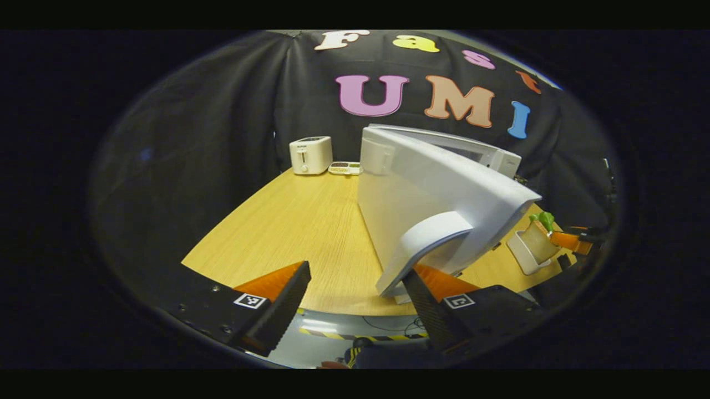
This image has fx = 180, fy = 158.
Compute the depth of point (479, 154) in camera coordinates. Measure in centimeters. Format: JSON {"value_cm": 34.3}
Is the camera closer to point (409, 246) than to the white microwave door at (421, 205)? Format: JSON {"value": true}
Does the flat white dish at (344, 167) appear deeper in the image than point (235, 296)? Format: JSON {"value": true}
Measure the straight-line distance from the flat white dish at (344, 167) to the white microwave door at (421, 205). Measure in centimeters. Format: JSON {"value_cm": 56.8}
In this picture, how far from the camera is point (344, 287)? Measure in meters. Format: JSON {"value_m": 0.239}
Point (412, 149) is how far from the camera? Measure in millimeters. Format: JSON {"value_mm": 154}
